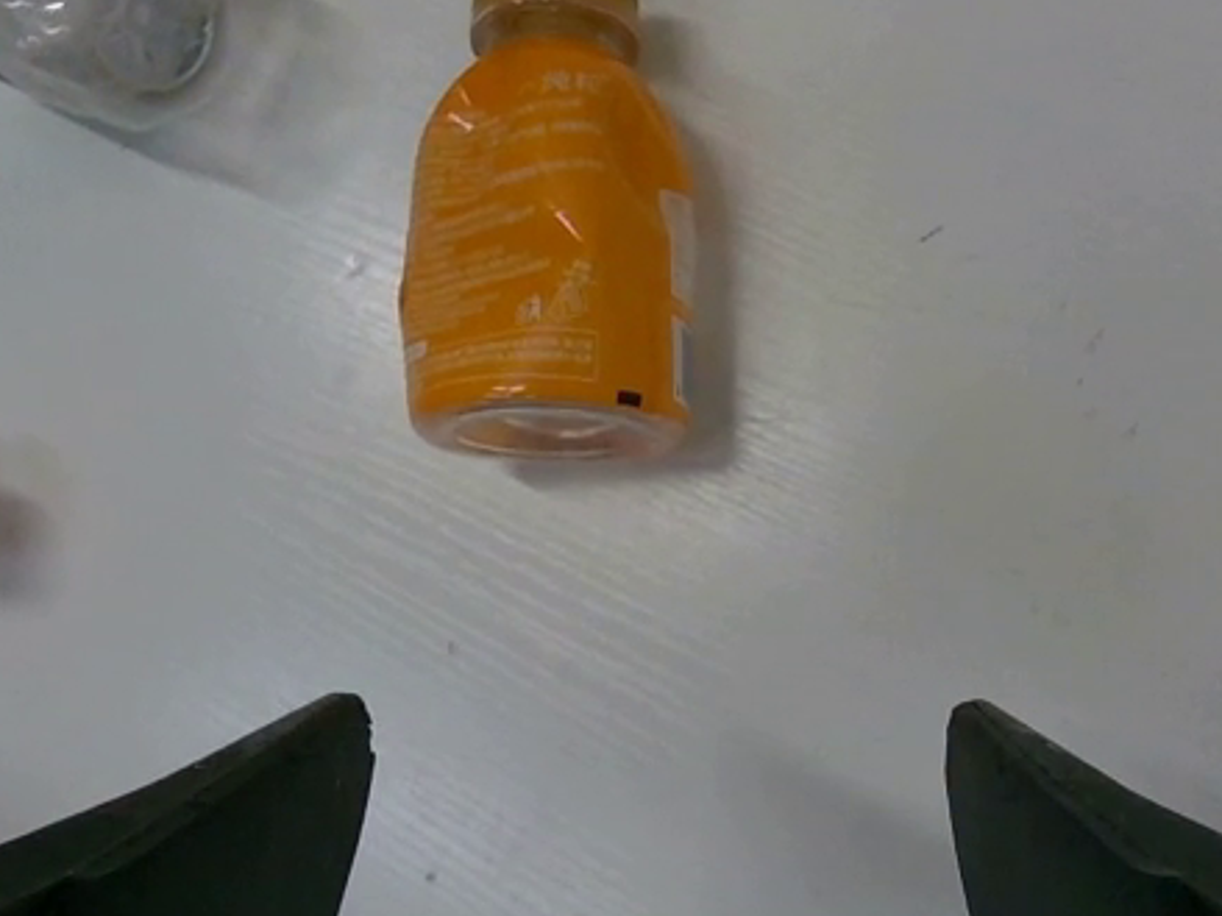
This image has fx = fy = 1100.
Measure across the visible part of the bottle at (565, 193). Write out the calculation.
Physical size ≈ 6.3 cm
Endpoints: (416, 189), (692, 198)
Size in the image = √((692 - 416)² + (198 - 189)²) = 276 px
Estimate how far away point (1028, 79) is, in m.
0.258
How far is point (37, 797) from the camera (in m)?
0.323
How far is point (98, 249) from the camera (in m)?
0.317
